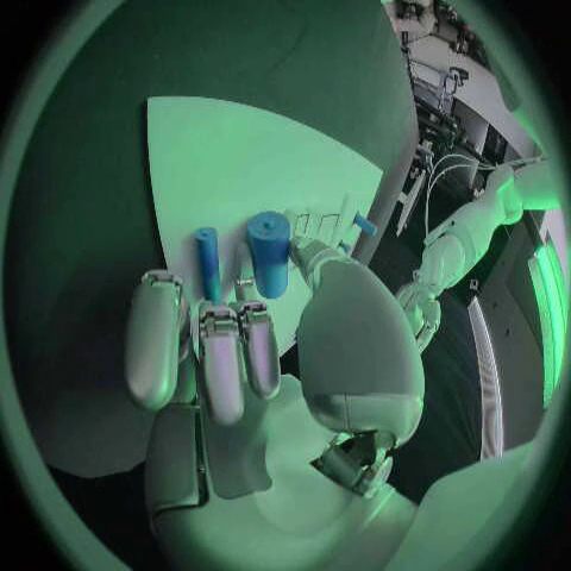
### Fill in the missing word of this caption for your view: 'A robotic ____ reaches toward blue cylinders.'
Hand

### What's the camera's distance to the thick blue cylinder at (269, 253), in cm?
12.1

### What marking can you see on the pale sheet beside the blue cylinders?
It has dark rectangular outlines on it.

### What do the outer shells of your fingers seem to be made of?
They seem to be made of smooth, hard plastic or metal.

